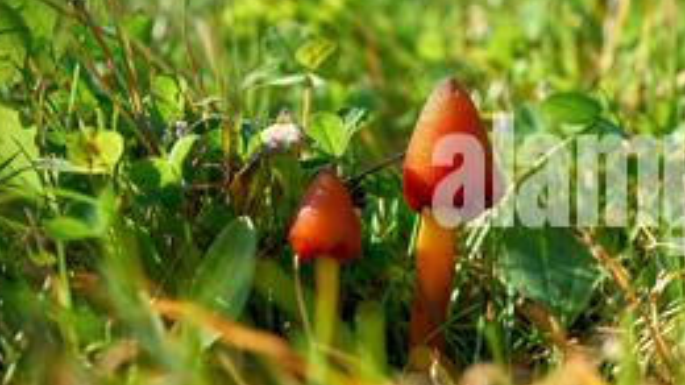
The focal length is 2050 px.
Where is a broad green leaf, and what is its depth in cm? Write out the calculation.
Pixel: (549, 267)
Opposite edges: (504, 233), (588, 299)
Size in pixels = √((588 − 504)² + (299 − 233)²) = 107 px
Physical size ≈ 2.5 cm
Distance = focal length × physical size / size in pixels = 2050 × 2.5 / 107 = 47.9 cm
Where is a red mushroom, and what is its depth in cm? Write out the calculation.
Pixel: (443, 204)
Opposite edges: (422, 367), (457, 83)
Size in pixels = √((457 − 422)² + (367 − 83)²) = 286 px
Physical size ≈ 6.2 cm
Distance = focal length × physical size / size in pixels = 2050 × 6.2 / 286 = 44.4 cm
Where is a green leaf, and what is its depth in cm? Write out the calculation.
Pixel: (227, 270)
Opposite edges: (212, 309), (246, 220)
Size in pixels = √((246 − 212)² + (309 − 220)²) = 95 px
Physical size ≈ 2.0 cm
Distance = focal length × physical size / size in pixels = 2050 × 2.0 / 95 = 43.2 cm
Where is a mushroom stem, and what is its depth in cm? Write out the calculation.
Pixel: (430, 291)
Opposite edges: (422, 367), (428, 209)
Size in pixels = √((428 − 422)² + (367 − 209)²) = 158 px
Physical size ≈ 3.5 cm
Distance = focal length × physical size / size in pixels = 2050 × 3.5 / 158 = 45.4 cm
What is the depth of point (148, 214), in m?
0.462
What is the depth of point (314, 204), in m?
0.436
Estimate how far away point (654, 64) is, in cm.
59.8
